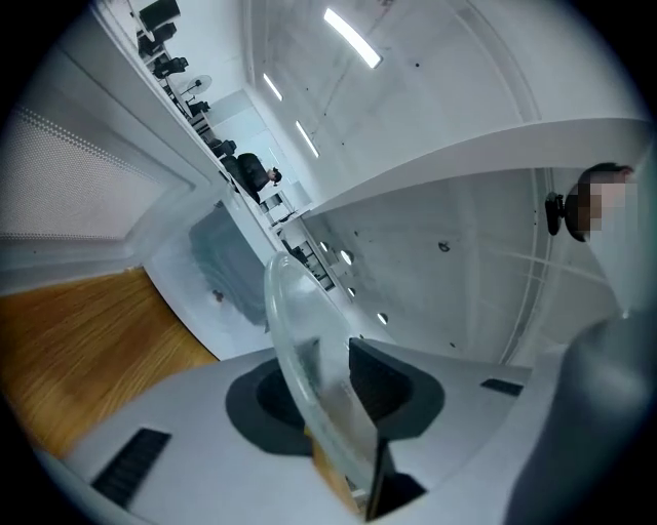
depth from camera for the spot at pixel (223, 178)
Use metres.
0.170 m
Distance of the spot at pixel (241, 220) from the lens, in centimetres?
21.6 cm
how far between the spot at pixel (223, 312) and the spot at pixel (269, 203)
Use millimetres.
4892 mm
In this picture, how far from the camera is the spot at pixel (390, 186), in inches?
54.7 in
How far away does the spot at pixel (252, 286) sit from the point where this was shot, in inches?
18.9 in
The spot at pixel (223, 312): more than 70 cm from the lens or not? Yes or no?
no
